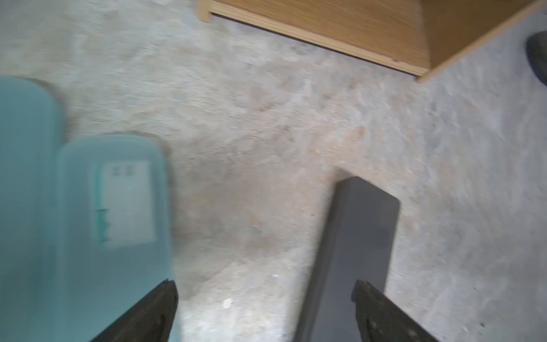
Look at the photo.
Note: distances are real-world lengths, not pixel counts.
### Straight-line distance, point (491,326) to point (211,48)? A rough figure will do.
19 inches

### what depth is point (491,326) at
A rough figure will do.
10 inches

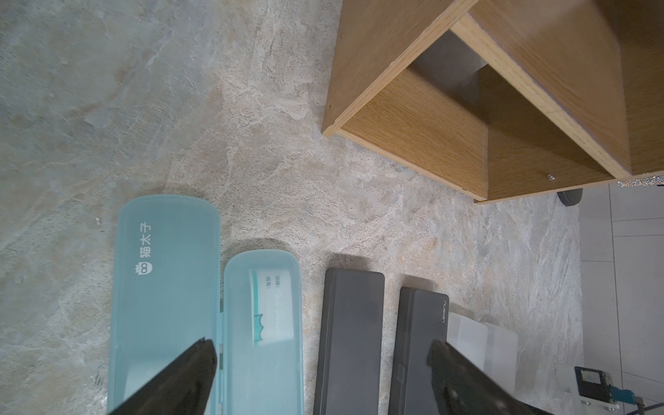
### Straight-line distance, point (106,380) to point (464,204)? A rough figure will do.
19 inches

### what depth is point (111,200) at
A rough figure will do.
7 inches

